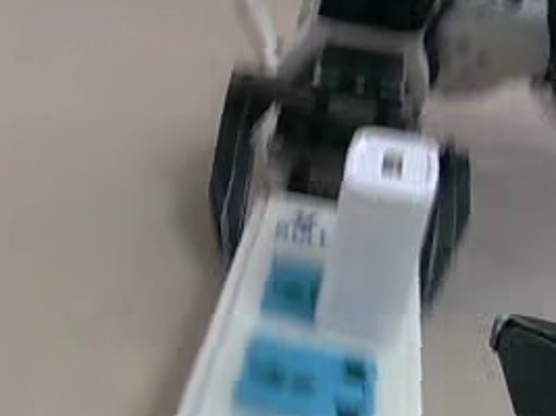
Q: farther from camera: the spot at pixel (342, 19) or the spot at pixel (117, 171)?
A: The more distant is the spot at pixel (117, 171).
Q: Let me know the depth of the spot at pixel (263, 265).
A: Approximately 10.4 inches.
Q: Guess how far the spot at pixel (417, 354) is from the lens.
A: The camera is 9.2 inches from the spot at pixel (417, 354).
